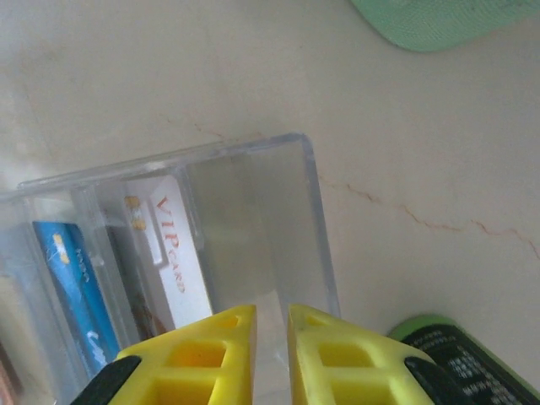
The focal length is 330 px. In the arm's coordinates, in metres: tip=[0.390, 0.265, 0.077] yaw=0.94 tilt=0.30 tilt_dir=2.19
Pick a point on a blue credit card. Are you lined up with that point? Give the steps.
Blue credit card: at (61, 240)
Where the gripper would land: (260, 253)
Error right in the image ≈ -0.078 m
Error up in the image ≈ 0.014 m
Image right, in the arm's axes = (cos(yaw), sin(yaw)) = (cos(0.94), sin(0.94)) = (0.590, 0.808)
Image up, in the arm's axes = (-sin(yaw), cos(yaw)) = (-0.808, 0.590)
Move = error right * image right + error up * image up = -0.078 * (0.590, 0.808) + 0.014 * (-0.808, 0.590) = (-0.057, -0.055) m
New position = tip + move = (0.390, 0.265) + (-0.057, -0.055) = (0.333, 0.210) m
Distance to move = sqrt((-0.057)^2 + (-0.055)^2) = 0.079 m
Lined up (within 0.02 m)? 0.079 >= 0.02, so no
